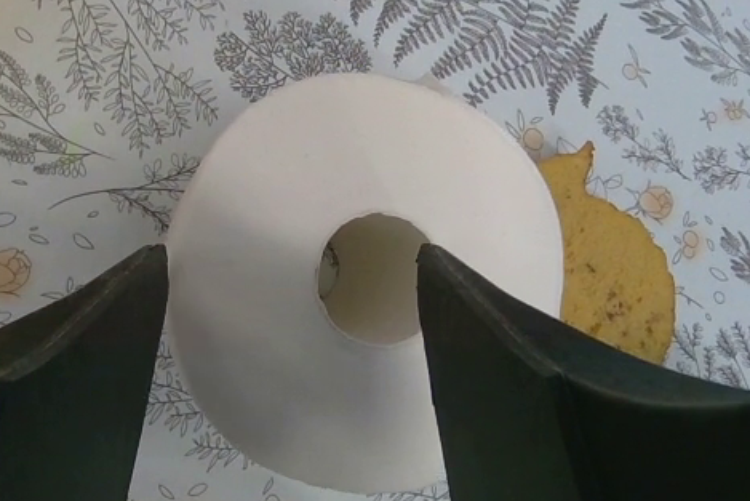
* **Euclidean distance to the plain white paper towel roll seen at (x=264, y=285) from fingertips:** 0.011 m
